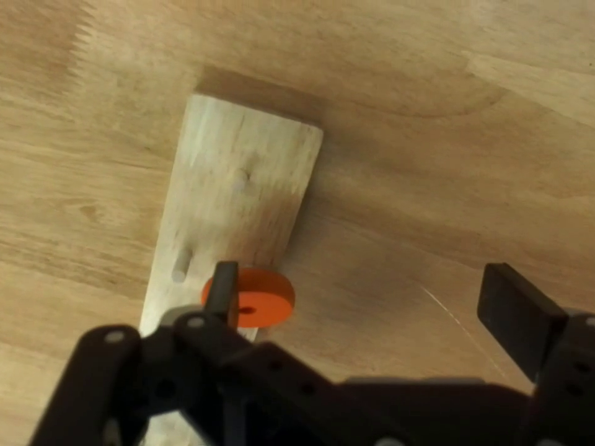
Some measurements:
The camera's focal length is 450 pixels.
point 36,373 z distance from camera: 9 inches
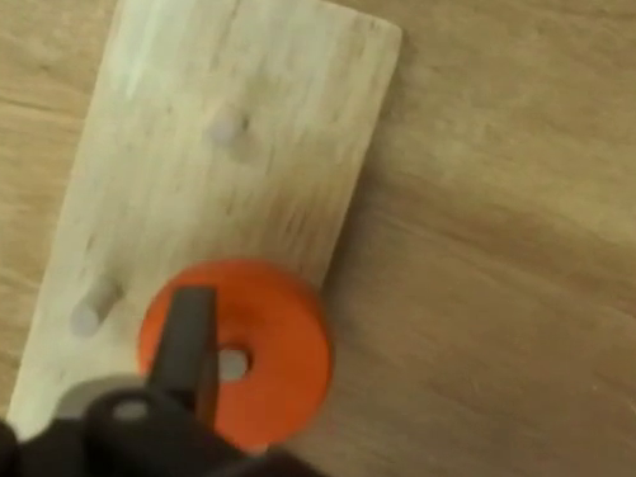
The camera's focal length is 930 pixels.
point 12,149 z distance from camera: 7 inches
